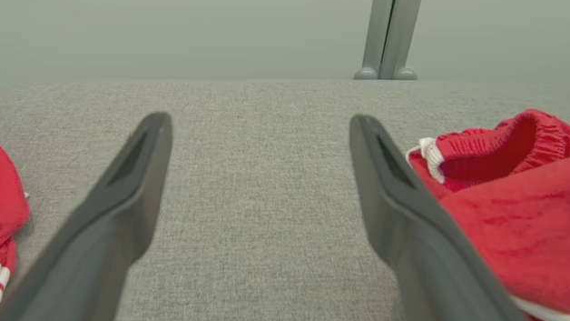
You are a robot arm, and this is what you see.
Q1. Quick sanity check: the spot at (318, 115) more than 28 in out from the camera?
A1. No.

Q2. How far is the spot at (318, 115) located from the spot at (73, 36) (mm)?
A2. Roughly 491 mm.

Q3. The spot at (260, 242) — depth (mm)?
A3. Roughly 258 mm.

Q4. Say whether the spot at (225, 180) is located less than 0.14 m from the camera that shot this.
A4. No.

